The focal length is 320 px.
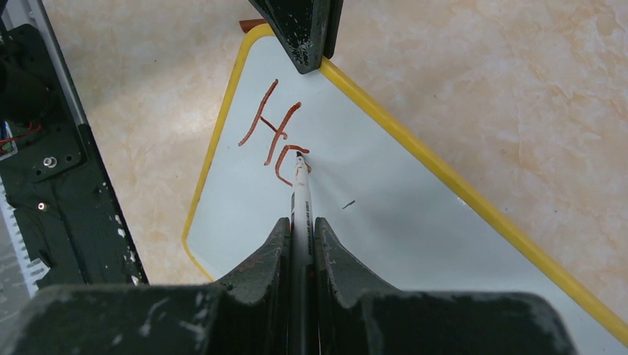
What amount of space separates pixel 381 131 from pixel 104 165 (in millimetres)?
378

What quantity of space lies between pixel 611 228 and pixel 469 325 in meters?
0.452

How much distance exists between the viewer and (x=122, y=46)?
405 millimetres

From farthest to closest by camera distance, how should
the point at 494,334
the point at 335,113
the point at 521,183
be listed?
the point at 521,183
the point at 335,113
the point at 494,334

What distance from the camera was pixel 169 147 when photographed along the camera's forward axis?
0.387 m

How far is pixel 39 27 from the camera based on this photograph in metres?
0.408

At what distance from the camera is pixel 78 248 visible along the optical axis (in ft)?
1.226

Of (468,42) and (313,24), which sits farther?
(468,42)

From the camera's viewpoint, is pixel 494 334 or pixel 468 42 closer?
pixel 494 334

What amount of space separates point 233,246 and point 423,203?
0.184 metres

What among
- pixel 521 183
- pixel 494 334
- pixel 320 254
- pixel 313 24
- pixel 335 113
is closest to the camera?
pixel 494 334

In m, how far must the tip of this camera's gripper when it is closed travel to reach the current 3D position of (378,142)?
0.052

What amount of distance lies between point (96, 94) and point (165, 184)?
150 mm

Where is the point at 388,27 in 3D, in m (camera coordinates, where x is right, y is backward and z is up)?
(0.091, -0.391, 0.187)

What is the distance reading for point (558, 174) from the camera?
36.2 cm

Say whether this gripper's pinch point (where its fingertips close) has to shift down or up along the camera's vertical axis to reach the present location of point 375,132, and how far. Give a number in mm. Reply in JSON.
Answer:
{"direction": "up", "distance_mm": 43}

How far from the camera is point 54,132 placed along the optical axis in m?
0.385

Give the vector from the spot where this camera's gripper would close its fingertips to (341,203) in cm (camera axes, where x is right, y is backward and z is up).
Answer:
(2.0, -3.5, 0.7)

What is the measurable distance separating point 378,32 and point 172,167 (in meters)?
0.300

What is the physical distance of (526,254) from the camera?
0.440 feet

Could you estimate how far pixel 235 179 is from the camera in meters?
0.232

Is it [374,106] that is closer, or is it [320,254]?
[320,254]

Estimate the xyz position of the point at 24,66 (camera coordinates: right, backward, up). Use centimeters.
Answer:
(-36.4, -39.6, 14.1)

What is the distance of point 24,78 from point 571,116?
62.7 cm

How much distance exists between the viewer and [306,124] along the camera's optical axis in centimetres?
17.3

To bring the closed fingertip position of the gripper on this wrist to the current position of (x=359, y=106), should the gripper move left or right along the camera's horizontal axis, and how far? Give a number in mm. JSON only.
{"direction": "right", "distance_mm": 25}

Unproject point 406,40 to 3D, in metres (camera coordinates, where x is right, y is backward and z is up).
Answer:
(0.113, -0.388, 0.170)
